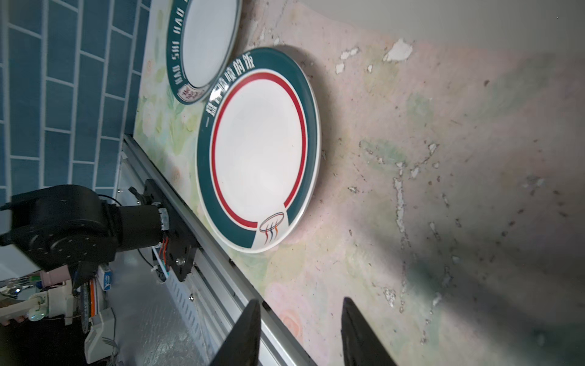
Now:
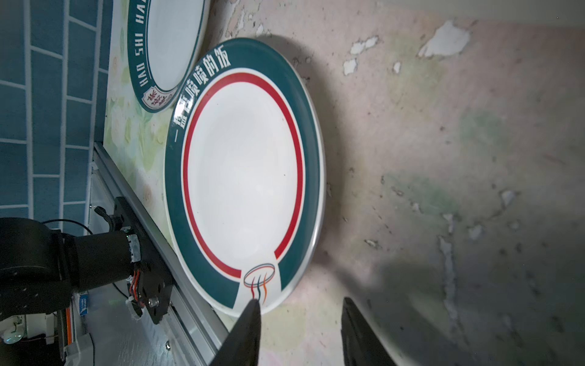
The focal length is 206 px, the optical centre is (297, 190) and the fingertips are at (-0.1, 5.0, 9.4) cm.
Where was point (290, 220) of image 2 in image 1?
[295, 178]
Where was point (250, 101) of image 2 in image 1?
[268, 94]
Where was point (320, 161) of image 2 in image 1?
[317, 133]
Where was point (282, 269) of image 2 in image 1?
[289, 213]
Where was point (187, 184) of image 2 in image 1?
[214, 160]
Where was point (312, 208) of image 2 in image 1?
[311, 167]
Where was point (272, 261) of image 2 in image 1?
[282, 210]
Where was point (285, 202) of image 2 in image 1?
[292, 166]
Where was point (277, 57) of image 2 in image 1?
[289, 61]
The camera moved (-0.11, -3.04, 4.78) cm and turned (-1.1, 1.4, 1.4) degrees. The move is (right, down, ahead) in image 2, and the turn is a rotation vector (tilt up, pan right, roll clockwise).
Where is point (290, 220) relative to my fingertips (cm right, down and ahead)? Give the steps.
Match in image 1: (295, 178)
Lens distortion: small
With the camera's turn undone = (295, 178) rotated by (1.1, -1.4, -1.4) degrees = (290, 174)
Shift in y = 174 - 220 = -46 px
Pixels from centre = 174 - 190 = -16 px
Depth = (focal length * move down - pixels from centre * move ahead) / shift = (206 * (-3.04) - (-16) * 4.78) / (-46) = (-626.24 - (-76.48)) / (-46) = -549.76 / (-46) = 12.0 cm
Right of the camera = (x - centre x) * depth / focal length = (290 - 297) * 12.0 / 206 = -0.4 cm
Down from the camera = (y - centre y) * depth / focal length = (220 - 190) * 12.0 / 206 = 1.7 cm
Offset = (right, down, depth) - fingertips = (-0.4, 1.7, 12.0) - (-0.1, 5.0, 9.4) = (-0.3, -3.3, 2.6) cm
Between the fingers? no
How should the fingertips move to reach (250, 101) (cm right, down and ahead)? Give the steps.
Match in image 1: (268, 94)
Lens distortion: small, but non-square pixels can throw off triangulation
Depth ~ 14.6 cm
Right of the camera ~ -3.3 cm
Down from the camera ~ -5.9 cm
Offset = (right, down, depth) - fingertips = (-3.3, -5.9, 14.6) - (-0.1, 5.0, 9.4) = (-3.2, -10.9, 5.2) cm
Between the fingers? no
